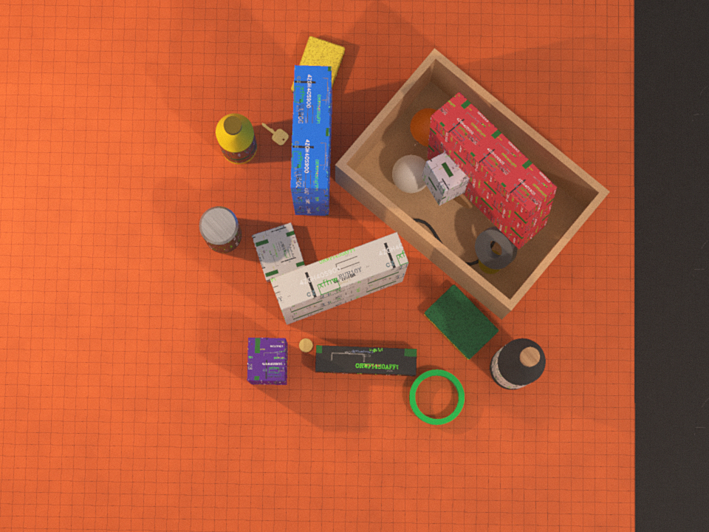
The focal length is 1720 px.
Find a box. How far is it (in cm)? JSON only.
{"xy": [492, 170], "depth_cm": 276.5}
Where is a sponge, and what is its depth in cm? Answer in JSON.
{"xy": [461, 322], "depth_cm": 298.4}
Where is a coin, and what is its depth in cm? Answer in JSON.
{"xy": [306, 345], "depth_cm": 299.9}
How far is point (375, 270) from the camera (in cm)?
273.9
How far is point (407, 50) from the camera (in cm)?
306.6
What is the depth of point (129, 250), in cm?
301.8
